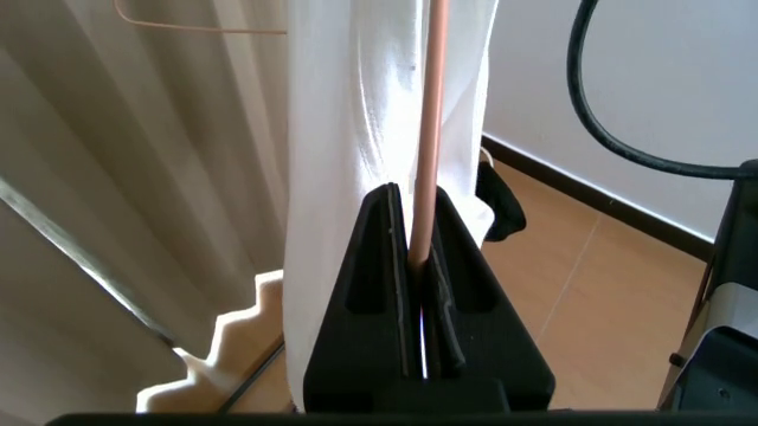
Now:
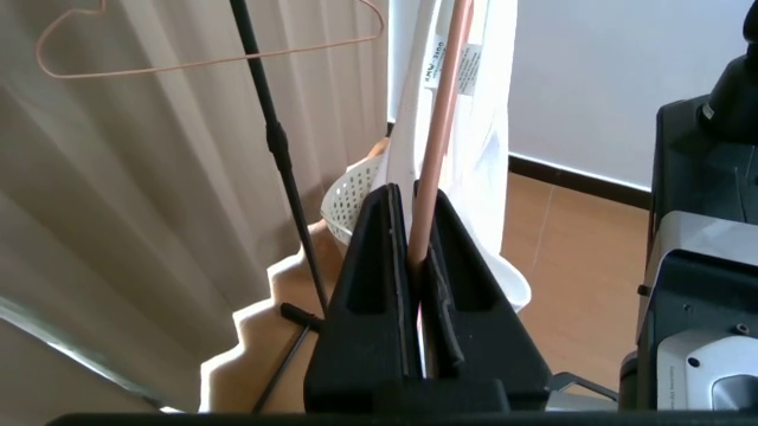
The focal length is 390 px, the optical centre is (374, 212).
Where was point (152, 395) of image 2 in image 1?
[168, 335]
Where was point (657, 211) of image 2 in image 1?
[714, 276]
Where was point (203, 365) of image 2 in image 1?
[219, 317]
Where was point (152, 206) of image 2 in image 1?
[197, 159]
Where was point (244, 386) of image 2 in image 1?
[252, 345]
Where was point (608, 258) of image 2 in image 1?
[644, 302]
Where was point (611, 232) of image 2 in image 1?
[655, 275]
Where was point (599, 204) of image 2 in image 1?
[649, 243]
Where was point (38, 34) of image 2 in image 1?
out of view
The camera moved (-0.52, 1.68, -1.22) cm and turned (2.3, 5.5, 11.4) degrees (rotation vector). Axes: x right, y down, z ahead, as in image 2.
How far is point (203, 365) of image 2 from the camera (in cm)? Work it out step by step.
Match in image 1: (219, 317)
Lens distortion: small
With the camera's turn undone = (219, 317) rotated by (-2.3, -5.5, -11.4) degrees = (199, 373)
Shift in y = 373 - 365 = 8 px, too small to triangulate
Estimated depth ≈ 117.2 cm
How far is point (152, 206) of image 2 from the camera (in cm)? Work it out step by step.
Match in image 1: (197, 159)
Lens distortion: small
With the camera's turn undone = (197, 159) rotated by (-2.3, -5.5, -11.4) degrees = (145, 214)
Shift in y = 214 - 206 = 8 px, too small to triangulate
Estimated depth ≈ 80.9 cm
